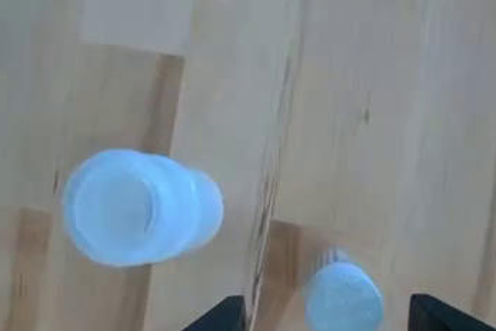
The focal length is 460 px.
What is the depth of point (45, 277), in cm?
18.5
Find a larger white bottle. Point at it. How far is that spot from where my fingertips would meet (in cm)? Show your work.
Where the fingertips would meet: at (335, 313), depth ≈ 10.9 cm
Larger white bottle: at (135, 209), depth ≈ 11.8 cm
Ahead = object depth − fingertip depth = 11.8 − 10.9 = 0.9 cm
Right of the fingertips ≈ -5.0 cm
Down from the fingertips ≈ -2.5 cm
Straight-line distance = √(ahead² + right² + down²) = √(0.9² + (-5.0)² + (-2.5)²) = 5.7 cm
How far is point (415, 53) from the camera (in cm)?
17.2
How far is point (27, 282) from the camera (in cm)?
18.5
